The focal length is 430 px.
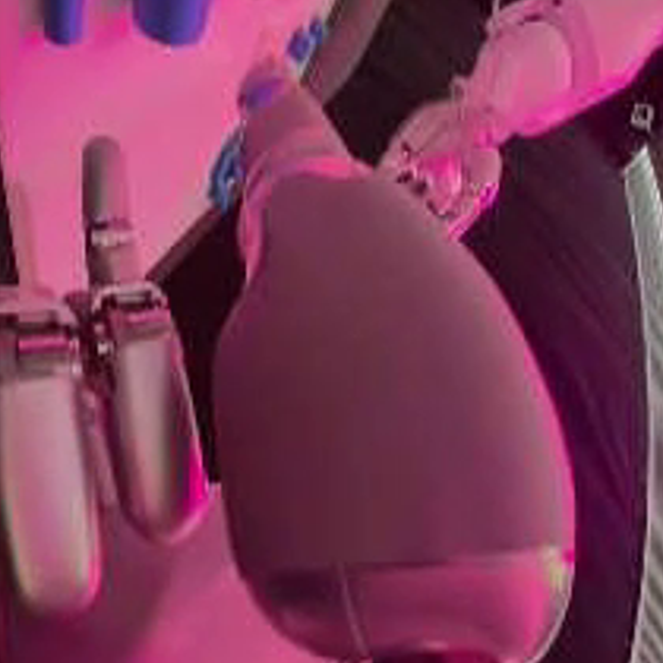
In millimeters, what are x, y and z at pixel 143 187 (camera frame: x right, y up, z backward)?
(-124, 76, -257)

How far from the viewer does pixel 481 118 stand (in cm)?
40.8

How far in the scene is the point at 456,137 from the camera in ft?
1.405

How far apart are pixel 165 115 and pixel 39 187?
3.73 inches

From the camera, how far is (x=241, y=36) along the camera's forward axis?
9.90 inches

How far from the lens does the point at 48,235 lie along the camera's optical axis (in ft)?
0.611

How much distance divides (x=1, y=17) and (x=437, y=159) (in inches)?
16.13

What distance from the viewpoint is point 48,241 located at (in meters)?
0.190

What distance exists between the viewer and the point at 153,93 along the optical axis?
19.8 centimetres

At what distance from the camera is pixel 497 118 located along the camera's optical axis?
15.60 inches

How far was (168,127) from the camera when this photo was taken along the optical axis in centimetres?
24.2

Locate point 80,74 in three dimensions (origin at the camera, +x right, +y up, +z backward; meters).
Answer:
(-0.101, 0.085, -0.139)

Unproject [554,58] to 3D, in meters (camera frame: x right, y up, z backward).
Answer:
(0.240, 0.206, -0.379)

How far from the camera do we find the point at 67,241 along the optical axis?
208mm
